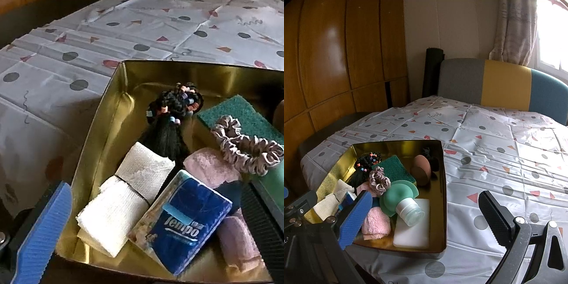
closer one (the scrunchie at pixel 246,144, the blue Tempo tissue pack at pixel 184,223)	the blue Tempo tissue pack
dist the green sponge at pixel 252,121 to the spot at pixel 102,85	0.229 metres
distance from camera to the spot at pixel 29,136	0.332 metres
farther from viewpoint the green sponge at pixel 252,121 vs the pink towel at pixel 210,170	the green sponge
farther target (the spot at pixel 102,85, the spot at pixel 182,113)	the spot at pixel 102,85
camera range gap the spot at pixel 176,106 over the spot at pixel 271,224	0.227 metres
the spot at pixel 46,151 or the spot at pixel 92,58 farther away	the spot at pixel 92,58
